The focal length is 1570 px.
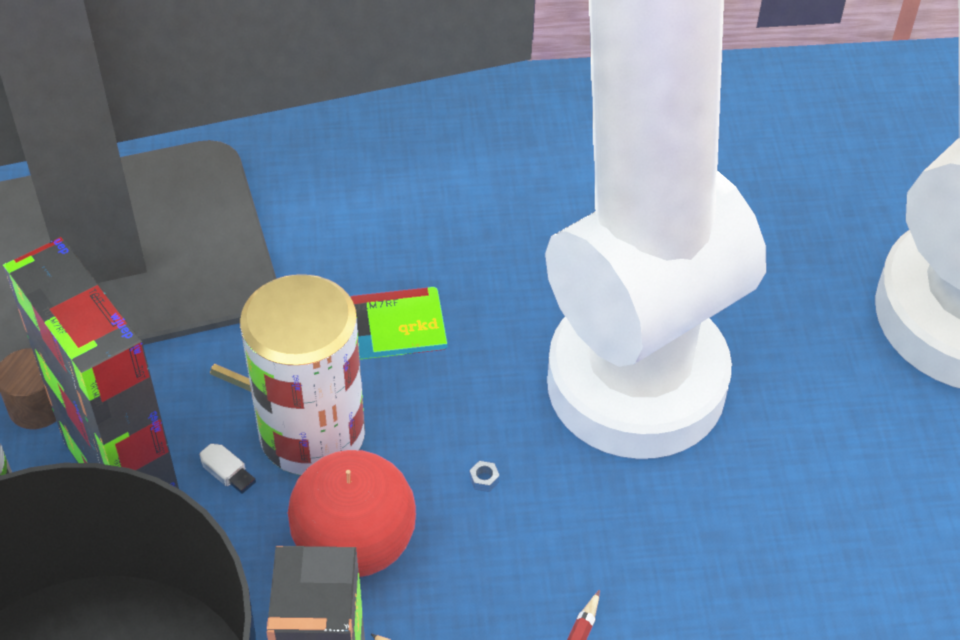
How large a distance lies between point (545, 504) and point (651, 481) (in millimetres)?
68

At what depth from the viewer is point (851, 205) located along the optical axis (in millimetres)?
1120

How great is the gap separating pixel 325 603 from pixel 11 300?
0.43m

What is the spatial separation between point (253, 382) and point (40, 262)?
0.14 m

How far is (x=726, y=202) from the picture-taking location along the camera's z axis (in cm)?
89.5

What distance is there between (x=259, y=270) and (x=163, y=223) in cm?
8.2

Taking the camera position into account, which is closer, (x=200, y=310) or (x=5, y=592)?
(x=5, y=592)

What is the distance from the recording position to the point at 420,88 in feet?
3.90

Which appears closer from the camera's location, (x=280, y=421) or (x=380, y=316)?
(x=280, y=421)

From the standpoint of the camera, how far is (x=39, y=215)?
1.09 meters

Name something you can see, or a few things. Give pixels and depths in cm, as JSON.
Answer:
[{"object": "card", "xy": [399, 323], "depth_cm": 104.6}, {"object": "USB stick", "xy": [226, 467], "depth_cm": 96.3}]

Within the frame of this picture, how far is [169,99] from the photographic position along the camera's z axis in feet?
3.23

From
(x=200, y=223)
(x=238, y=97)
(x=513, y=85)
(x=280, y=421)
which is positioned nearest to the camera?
(x=280, y=421)

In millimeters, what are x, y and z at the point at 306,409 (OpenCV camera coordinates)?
(-101, 52, 912)

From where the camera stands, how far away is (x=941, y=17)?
4.815 feet

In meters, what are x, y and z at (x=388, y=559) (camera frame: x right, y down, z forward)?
(-0.052, 0.137, 0.898)

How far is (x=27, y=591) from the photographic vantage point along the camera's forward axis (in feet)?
2.98

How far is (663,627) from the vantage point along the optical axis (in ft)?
2.98
